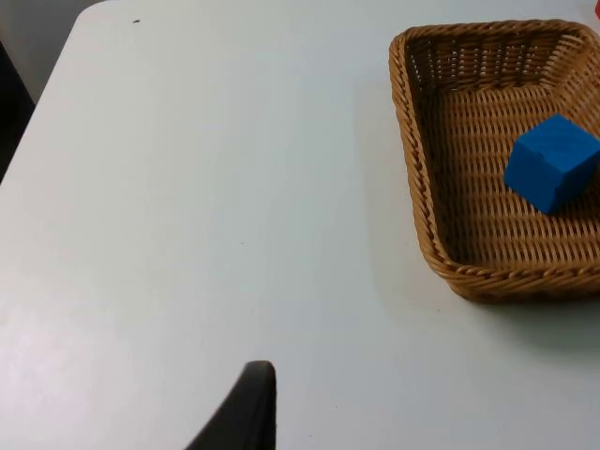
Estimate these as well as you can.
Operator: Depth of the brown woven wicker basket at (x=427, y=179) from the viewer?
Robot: 457mm
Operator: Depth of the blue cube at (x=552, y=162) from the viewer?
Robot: 456mm
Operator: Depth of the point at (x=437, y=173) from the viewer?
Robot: 531mm
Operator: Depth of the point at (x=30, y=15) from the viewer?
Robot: 890mm
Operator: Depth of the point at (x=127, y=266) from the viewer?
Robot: 496mm
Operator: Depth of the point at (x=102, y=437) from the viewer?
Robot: 407mm
